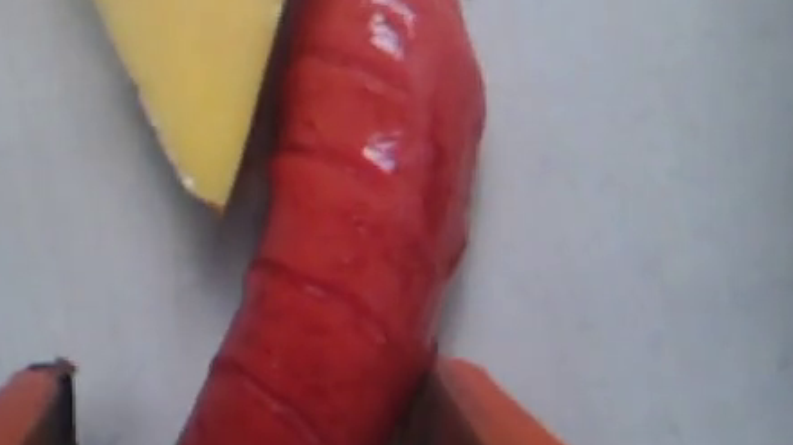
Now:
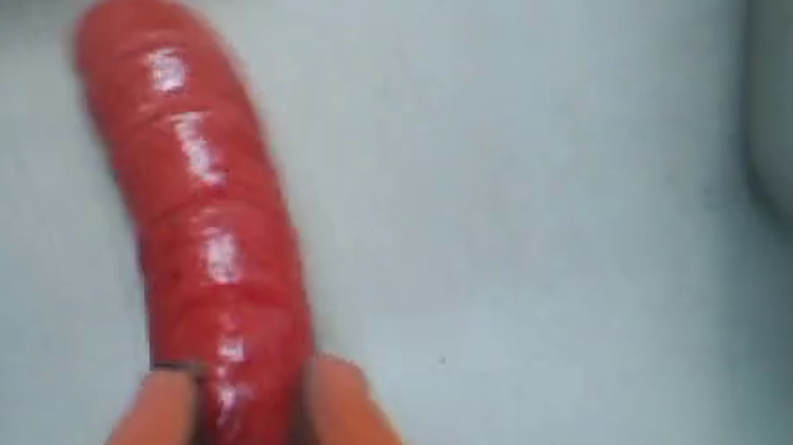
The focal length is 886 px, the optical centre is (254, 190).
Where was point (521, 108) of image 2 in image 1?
[595, 245]
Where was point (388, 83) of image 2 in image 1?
hidden
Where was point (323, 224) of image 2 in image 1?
hidden
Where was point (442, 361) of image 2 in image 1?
out of view
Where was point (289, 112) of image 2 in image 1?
hidden
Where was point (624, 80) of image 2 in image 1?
[730, 215]
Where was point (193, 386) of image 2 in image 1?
on the gripper
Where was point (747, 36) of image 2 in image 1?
out of view
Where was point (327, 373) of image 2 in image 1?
on the gripper
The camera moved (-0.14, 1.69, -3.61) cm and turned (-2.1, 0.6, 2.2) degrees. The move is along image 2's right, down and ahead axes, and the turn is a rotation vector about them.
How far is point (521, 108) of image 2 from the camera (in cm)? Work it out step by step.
Same point in image 1: (595, 245)
Lens distortion: small
With the camera's turn undone = (595, 245) rotated by (2.1, -0.6, -2.2) degrees = (585, 199)
Shift in y = 199 - 108 = 91 px
Pixels from centre = 199 - 190 = 9 px
Depth = (focal length × move down - pixels from centre × move ahead) / shift = (886 × 1.69 - 9 × (-3.61)) / 91 = (1497.34 - (-32.49)) / 91 = 1529.83 / 91 = 16.8 cm
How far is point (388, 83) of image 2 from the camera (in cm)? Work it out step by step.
Same point in image 1: hidden, so can't triangulate
Depth ≈ 17.0 cm
